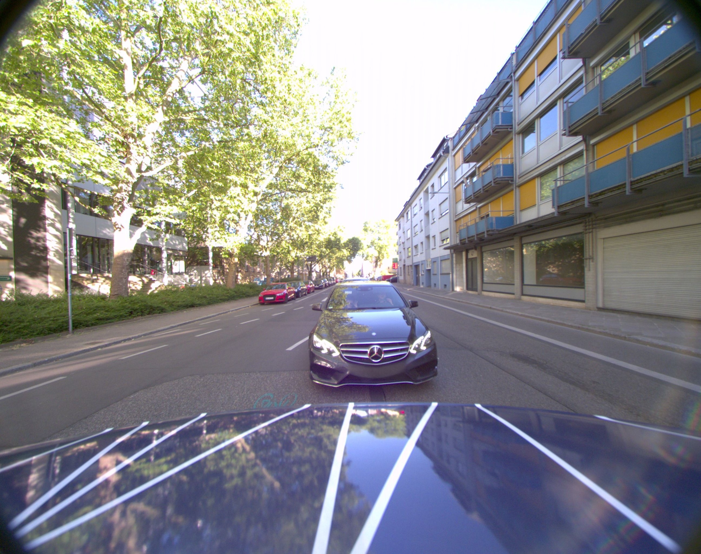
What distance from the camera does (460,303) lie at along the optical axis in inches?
583

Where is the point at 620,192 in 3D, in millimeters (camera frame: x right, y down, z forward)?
(7336, -2374, 6723)

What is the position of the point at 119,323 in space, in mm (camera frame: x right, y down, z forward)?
(-8655, 1620, 9161)

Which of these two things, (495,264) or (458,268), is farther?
(458,268)

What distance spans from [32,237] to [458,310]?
2203 centimetres

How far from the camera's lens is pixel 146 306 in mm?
10438

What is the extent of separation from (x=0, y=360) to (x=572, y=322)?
15.4 metres

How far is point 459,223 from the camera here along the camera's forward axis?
20.3 m

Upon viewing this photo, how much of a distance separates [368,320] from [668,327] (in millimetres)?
8789

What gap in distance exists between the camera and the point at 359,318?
4.21m

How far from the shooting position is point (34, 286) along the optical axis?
12.9 metres

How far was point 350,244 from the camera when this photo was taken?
61.4 metres

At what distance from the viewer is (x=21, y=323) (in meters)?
6.75

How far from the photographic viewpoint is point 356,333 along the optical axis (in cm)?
362

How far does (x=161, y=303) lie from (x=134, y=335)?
459cm

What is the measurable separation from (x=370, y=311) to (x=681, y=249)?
863 centimetres

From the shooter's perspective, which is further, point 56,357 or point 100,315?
point 100,315

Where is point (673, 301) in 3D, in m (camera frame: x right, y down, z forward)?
(8.84, 0.59, 6.78)

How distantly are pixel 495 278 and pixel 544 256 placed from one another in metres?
3.62

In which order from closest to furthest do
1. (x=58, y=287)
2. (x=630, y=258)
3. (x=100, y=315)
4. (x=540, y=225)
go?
(x=630, y=258) → (x=100, y=315) → (x=540, y=225) → (x=58, y=287)

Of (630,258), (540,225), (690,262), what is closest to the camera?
(690,262)

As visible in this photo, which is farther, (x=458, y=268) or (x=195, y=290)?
(x=458, y=268)

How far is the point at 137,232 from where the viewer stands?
10.8 metres
